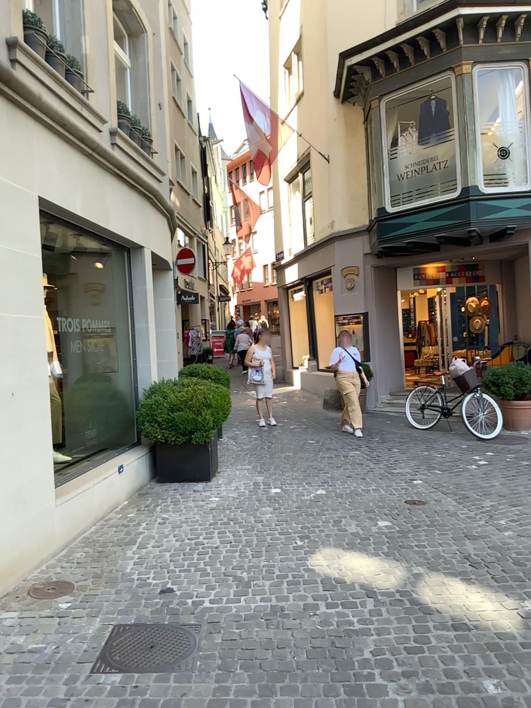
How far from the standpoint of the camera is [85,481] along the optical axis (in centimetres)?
492

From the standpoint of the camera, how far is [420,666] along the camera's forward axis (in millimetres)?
2830

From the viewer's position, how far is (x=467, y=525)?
4766mm

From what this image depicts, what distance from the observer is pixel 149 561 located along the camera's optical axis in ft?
13.8

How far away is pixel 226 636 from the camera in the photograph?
3.17 metres

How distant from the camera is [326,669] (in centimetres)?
282

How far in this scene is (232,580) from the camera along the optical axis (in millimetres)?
3871

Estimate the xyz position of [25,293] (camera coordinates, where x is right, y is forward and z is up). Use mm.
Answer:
(-1686, 4117, 410)

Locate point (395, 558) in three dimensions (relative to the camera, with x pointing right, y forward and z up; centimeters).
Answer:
(91, 416, -146)

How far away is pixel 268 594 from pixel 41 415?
6.60 feet

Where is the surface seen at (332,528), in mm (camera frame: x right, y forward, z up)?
(531, 4805, -1435)

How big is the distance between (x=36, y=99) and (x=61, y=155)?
577mm

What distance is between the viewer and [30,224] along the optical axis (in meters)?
4.23

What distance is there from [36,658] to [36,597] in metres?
0.77

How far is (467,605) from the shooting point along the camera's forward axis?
343 cm

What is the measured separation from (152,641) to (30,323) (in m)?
2.26
